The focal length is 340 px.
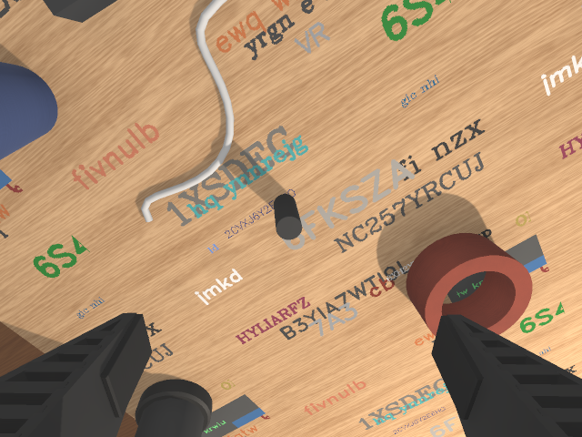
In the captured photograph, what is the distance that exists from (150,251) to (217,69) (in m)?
0.186

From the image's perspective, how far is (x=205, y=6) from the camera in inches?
10.24

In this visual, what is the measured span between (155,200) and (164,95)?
3.78 inches

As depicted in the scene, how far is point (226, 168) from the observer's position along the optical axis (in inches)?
12.31

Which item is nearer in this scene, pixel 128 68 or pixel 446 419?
pixel 128 68

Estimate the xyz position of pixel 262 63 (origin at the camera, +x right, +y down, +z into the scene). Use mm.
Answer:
(-24, -128, 279)

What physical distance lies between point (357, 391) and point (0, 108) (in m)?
0.466

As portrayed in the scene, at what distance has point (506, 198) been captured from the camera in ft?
1.148

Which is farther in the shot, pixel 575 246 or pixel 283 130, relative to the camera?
pixel 575 246

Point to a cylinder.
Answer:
(286, 217)

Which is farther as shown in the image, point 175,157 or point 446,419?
point 446,419

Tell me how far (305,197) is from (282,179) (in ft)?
0.094

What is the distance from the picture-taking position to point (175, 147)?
301mm

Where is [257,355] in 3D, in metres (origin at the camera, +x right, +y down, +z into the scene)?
(-0.040, 0.165, 0.408)

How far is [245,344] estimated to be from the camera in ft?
1.311

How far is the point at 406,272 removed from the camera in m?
0.377

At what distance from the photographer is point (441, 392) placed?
1.522 feet

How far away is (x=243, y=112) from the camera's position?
29.4cm
